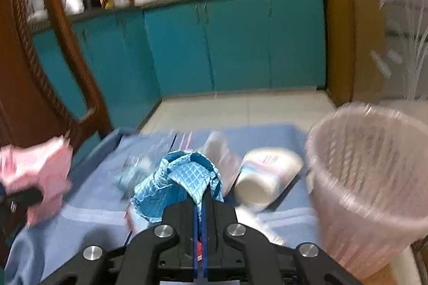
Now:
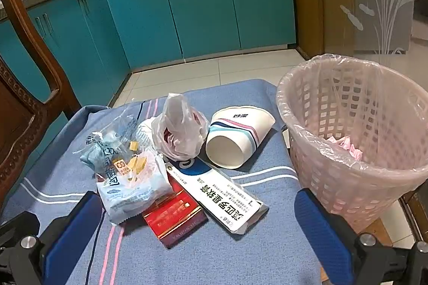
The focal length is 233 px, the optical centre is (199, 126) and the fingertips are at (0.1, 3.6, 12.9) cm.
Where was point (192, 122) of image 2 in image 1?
[228, 162]
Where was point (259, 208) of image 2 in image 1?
[281, 245]
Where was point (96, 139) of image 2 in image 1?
[132, 164]
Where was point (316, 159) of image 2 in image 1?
[336, 204]
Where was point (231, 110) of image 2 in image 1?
[263, 152]
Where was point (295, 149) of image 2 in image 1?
[318, 193]
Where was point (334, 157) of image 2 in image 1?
[352, 203]
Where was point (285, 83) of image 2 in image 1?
[315, 131]
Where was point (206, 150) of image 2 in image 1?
[236, 188]
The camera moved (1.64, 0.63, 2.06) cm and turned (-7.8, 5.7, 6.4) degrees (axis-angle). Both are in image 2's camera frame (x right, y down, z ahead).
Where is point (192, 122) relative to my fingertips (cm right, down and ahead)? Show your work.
Same point in image 1: (228, 162)
Lens distortion: too large to triangulate
Depth by eye ≈ 23.7 cm
Right of the camera = (x − centre x) × depth ÷ focal length = (192 − 199) × 23.7 ÷ 233 = -0.7 cm
Down from the camera = (y − centre y) × depth ÷ focal length = (122 − 126) × 23.7 ÷ 233 = -0.4 cm
Offset = (right, down, depth) − fingertips = (-0.7, -0.4, 23.7) − (0.1, 3.6, 12.9) = (-0.8, -4.0, 10.8) cm
If I closed now, would that point be between the fingertips? no
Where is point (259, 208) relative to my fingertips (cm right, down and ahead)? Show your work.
Same point in image 1: (281, 245)
Lens distortion: too large to triangulate
Depth by eye ≈ 21.3 cm
Right of the camera ≈ 5.8 cm
Down from the camera ≈ 8.1 cm
Offset = (right, down, depth) − fingertips = (5.8, 8.1, 21.3) − (0.1, 3.6, 12.9) = (5.7, 4.5, 8.4) cm
If I closed now, would that point be between the fingertips? no
